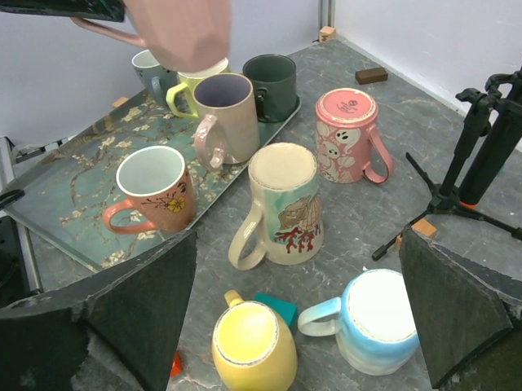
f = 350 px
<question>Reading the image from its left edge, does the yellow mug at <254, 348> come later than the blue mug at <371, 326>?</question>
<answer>No.</answer>
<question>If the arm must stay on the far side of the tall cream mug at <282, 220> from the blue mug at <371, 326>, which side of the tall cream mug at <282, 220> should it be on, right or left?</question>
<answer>Left.</answer>
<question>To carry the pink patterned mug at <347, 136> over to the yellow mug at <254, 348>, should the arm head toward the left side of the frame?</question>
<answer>Yes.</answer>
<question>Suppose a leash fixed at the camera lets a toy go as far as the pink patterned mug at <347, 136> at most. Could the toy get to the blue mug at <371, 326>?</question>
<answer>Yes.</answer>
